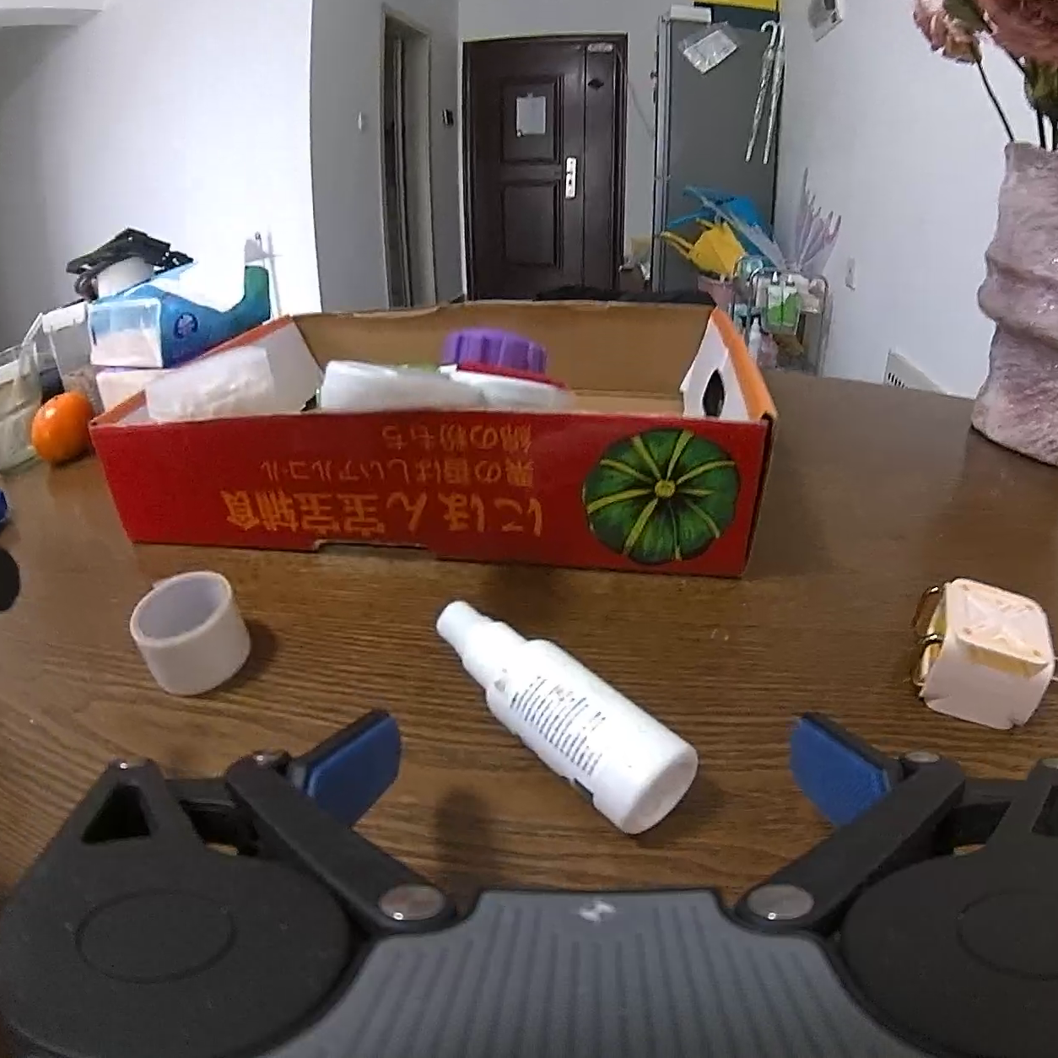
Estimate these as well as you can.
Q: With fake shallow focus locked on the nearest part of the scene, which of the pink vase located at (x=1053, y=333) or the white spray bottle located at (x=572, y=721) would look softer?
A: the pink vase
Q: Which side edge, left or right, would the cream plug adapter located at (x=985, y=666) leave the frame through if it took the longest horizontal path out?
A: left
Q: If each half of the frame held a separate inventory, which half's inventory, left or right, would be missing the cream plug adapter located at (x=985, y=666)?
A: left
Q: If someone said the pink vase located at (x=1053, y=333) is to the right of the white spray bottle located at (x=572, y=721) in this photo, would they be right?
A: yes
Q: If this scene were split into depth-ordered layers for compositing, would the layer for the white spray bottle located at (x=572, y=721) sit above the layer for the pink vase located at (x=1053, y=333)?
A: yes
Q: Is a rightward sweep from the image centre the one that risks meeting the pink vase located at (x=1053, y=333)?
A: yes
